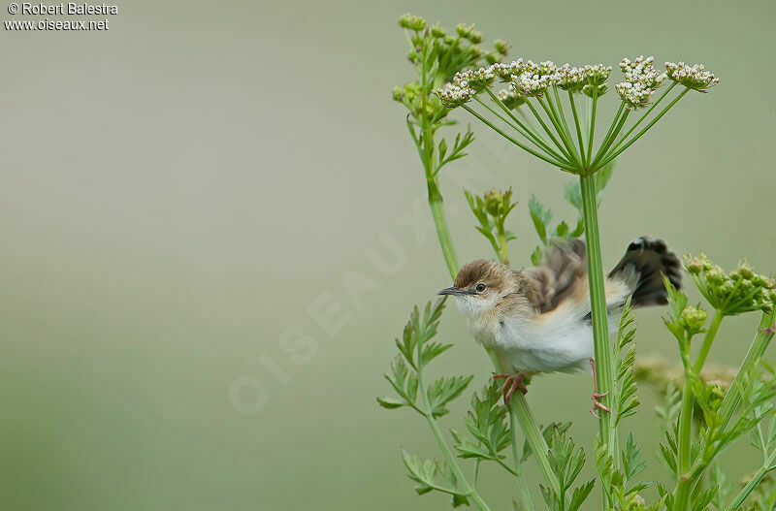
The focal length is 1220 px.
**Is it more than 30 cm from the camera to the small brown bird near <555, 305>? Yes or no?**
yes

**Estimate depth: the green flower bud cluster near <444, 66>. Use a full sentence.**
In this image, the depth of the green flower bud cluster near <444, 66> is roughly 47.7 cm.

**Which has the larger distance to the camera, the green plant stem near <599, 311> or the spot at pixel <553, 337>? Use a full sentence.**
Between the spot at pixel <553, 337> and the green plant stem near <599, 311>, the one that lies farther from the camera is the spot at pixel <553, 337>.

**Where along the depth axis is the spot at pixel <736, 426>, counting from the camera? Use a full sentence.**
The distance from the camera to the spot at pixel <736, 426> comes out to 38.6 cm.

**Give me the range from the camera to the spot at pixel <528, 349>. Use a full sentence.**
The z-distance from the camera to the spot at pixel <528, 349> is 53.0 cm.

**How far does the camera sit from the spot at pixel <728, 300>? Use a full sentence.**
The range from the camera to the spot at pixel <728, 300> is 38.5 cm.

